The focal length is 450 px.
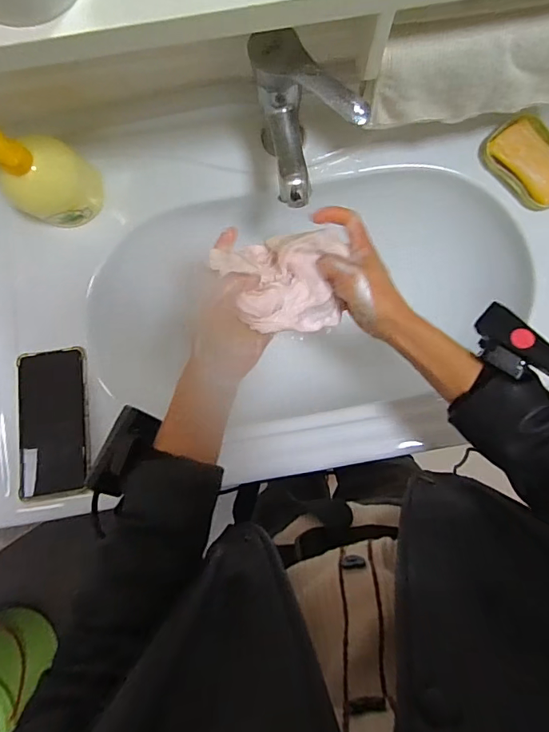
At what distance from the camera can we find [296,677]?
0.220 metres

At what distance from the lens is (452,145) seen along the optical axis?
0.531 m

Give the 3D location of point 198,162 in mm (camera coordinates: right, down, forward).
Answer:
(-99, -272, 563)

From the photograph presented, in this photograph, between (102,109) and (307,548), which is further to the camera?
(102,109)

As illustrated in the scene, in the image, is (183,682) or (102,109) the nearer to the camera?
(183,682)

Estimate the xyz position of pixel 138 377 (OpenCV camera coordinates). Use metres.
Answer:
(-0.173, 0.008, 0.602)

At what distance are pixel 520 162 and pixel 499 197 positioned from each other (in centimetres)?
4.7

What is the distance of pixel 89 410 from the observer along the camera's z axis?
555 millimetres

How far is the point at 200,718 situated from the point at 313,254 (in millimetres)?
319

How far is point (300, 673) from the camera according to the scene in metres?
0.221

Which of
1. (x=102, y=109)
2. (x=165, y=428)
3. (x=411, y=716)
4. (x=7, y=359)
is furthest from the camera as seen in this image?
(x=7, y=359)

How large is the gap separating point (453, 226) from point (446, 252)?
39 mm

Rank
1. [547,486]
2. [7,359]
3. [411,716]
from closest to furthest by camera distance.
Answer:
[411,716]
[547,486]
[7,359]

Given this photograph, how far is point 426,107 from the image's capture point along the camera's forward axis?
39.7cm

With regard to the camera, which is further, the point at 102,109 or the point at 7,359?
the point at 7,359

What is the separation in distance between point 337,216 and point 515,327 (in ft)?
0.600

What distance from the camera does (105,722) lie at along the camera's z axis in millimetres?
242

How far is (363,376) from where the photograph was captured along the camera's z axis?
62.8 centimetres

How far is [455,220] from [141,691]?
1.924ft

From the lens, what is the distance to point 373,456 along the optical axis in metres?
0.539

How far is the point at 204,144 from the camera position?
546mm

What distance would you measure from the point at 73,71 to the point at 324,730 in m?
0.589

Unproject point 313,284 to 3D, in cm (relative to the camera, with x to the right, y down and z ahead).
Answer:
(3.8, -8.0, 41.3)
